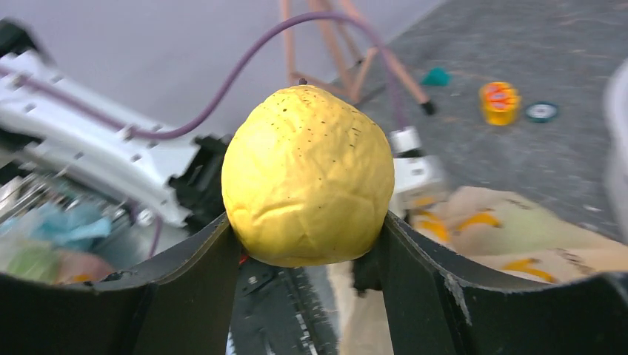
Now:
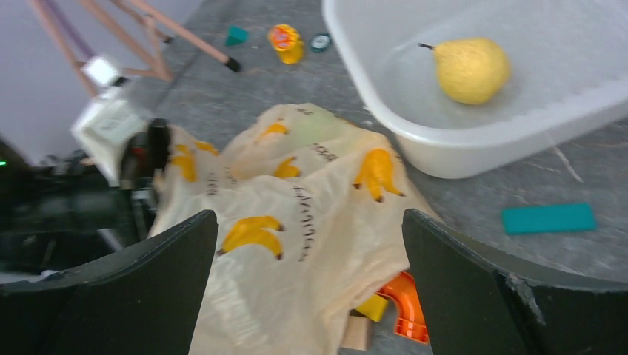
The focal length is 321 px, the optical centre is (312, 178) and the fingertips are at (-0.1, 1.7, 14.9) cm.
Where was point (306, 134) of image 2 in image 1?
[525, 232]
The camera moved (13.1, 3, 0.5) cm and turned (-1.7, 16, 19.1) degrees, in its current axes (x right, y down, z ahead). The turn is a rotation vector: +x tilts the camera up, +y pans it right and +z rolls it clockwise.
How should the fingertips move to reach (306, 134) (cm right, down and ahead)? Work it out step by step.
Same point in image 1: (525, 232)
Lens distortion: small
Corrected for the turn = (525, 232) rotated by (1.7, -16, -19.1) degrees = (418, 167)
Disparity in x = 418 - 306 = 112 px
Pixels from centre = 418 - 312 = 106 px
Depth = (focal length * move right - pixels from centre * move ahead) / disparity = (321 * 13.1 - 106 * 0.5) / 112 = (4205.1 - 53) / 112 = 4152.1 / 112 = 37.1 cm
Right of the camera = (x - centre x) * depth / focal length = (306 - 312) * 37.1 / 321 = -0.7 cm
Down from the camera = (y - centre y) * depth / focal length = (134 - 178) * 37.1 / 321 = -5.1 cm
Offset = (right, down, depth) - fingertips = (-0.7, -5.1, 37.1) - (-0.1, 1.7, 14.9) = (-0.6, -6.8, 22.2) cm
If I closed now, would that point be between the fingertips? no
